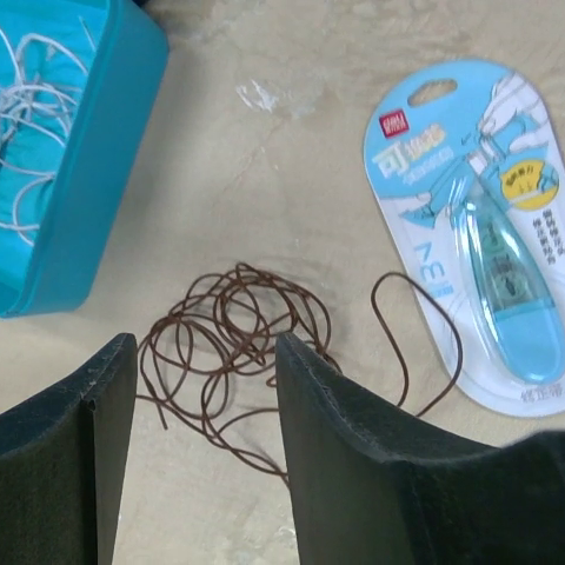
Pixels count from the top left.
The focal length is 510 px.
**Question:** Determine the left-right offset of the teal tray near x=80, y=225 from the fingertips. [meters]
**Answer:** left 0.070 metres

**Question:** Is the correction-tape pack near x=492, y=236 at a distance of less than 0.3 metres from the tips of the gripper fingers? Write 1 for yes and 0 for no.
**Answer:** 1

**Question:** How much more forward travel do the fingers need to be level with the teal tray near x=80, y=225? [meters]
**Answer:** 0.122 metres

